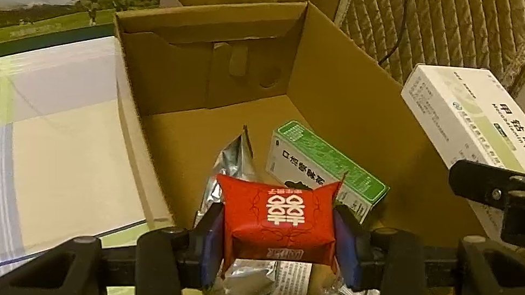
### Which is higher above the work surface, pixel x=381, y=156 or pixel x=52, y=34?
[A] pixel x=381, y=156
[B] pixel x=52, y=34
A

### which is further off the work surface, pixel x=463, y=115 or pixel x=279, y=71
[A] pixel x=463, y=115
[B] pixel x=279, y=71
A

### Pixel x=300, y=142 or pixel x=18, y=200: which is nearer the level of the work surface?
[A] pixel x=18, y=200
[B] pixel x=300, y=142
A

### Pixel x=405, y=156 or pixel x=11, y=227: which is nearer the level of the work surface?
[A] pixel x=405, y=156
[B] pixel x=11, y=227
B

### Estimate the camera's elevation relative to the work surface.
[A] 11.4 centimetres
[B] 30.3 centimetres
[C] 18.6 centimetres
B

